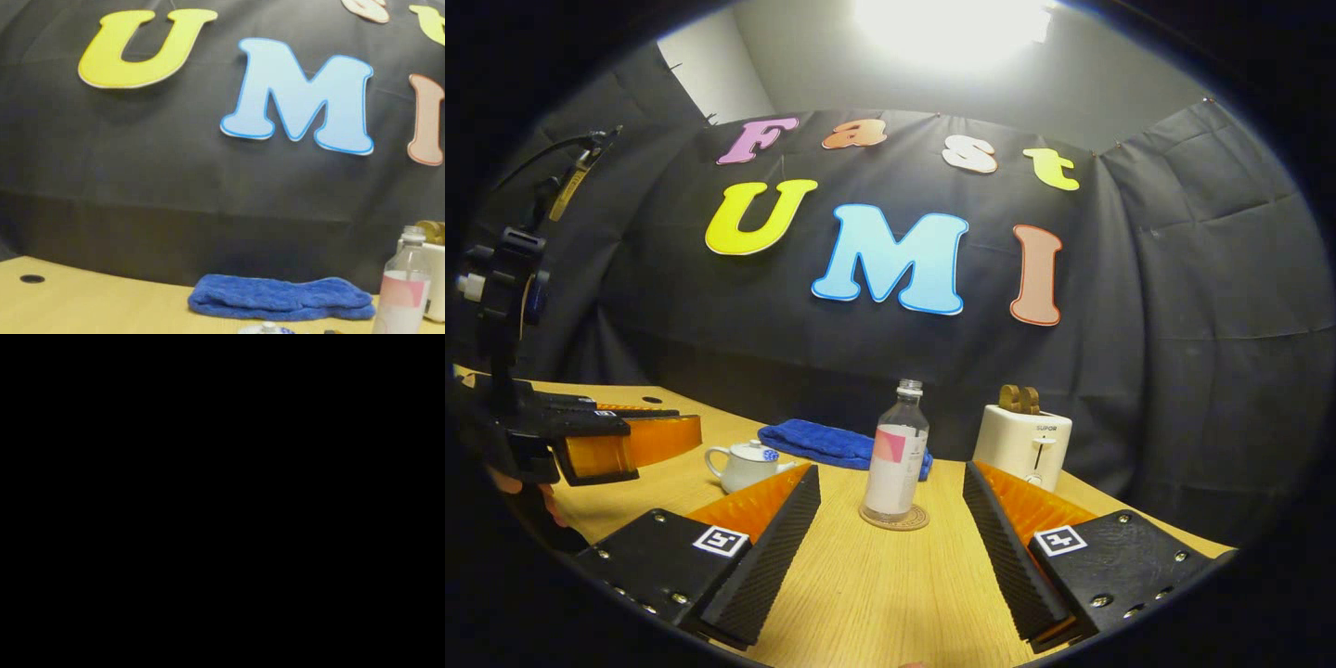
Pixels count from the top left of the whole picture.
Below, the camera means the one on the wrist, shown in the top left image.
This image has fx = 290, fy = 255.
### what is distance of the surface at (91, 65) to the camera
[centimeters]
65.9 centimeters

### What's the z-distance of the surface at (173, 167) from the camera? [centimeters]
63.9 centimeters

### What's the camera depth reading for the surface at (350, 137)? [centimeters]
65.0 centimeters

